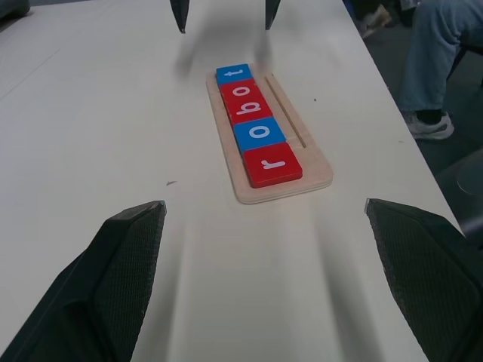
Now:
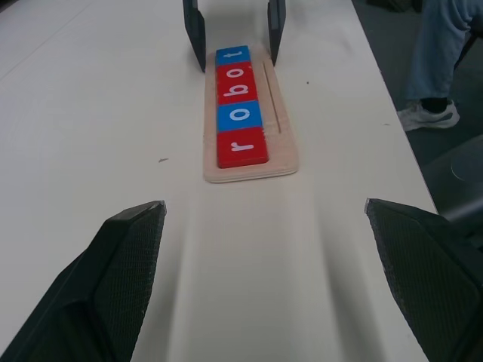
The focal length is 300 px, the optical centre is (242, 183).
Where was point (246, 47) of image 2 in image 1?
[246, 65]
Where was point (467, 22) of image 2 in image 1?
[456, 36]
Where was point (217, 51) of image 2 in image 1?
[217, 70]
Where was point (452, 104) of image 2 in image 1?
[446, 115]
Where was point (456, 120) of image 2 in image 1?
[451, 131]
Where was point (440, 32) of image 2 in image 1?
[431, 46]
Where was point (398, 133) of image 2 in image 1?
[409, 147]
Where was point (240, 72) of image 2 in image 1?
[246, 89]
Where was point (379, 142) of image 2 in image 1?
[391, 156]
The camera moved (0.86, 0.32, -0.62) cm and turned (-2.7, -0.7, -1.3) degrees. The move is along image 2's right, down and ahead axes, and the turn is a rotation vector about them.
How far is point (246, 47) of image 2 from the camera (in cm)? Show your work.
In image 1: (246, 65)
Lens distortion: small
Corrected for the turn = (246, 65) rotated by (2.7, 0.7, 1.3) degrees = (253, 48)
Disparity in x = 253 - 246 = 7 px, too small to triangulate
Depth ~ 28.2 cm
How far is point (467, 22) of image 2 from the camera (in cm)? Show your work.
In image 1: (456, 36)
Lens distortion: small
Corrected for the turn = (456, 36) rotated by (2.7, 0.7, 1.3) degrees = (471, 22)
Disparity in x = 471 - 467 = 4 px, too small to triangulate
Depth ~ 88.9 cm
